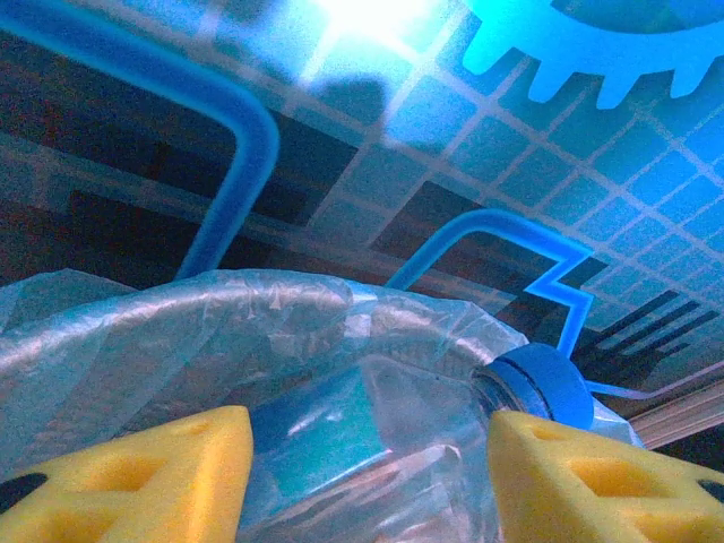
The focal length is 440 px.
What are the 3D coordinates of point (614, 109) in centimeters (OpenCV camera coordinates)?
(11.9, -7.6, 20.4)

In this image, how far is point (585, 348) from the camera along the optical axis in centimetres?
41.3

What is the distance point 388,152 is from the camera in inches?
7.85

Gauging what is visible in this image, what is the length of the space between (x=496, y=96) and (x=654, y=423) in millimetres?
618

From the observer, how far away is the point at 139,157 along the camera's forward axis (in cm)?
17.7

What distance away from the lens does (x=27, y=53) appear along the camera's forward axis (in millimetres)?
141

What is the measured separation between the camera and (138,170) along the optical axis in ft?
0.593

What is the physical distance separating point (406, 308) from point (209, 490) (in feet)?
0.304

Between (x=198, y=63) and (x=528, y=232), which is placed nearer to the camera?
(x=198, y=63)

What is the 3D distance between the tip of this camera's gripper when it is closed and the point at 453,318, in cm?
7.7

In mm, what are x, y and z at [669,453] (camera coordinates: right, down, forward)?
(430, 255, 610)

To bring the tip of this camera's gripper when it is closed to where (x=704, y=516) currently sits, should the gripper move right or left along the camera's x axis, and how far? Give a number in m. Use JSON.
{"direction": "right", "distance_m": 0.042}

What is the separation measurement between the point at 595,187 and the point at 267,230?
0.593 ft

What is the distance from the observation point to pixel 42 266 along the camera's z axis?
8.23 inches

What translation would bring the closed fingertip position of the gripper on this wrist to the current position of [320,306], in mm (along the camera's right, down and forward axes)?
(-14, -24, 41)

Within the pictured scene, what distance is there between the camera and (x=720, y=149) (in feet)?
0.784

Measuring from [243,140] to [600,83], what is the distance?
6.17 inches

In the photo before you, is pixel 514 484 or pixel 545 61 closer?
pixel 514 484

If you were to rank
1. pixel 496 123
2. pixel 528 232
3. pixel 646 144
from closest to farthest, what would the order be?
1. pixel 496 123
2. pixel 646 144
3. pixel 528 232

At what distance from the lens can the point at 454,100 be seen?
185 mm

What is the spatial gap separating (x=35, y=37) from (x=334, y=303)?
4.99 inches

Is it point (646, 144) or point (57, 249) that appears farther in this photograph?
point (646, 144)

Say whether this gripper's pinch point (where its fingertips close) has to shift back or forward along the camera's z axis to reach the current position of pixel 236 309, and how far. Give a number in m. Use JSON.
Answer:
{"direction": "forward", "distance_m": 0.024}

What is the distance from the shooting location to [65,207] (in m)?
0.187

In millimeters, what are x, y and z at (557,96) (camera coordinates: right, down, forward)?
(86, -77, 193)

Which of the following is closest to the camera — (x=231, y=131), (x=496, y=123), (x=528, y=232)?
(x=231, y=131)

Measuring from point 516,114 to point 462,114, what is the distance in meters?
0.026
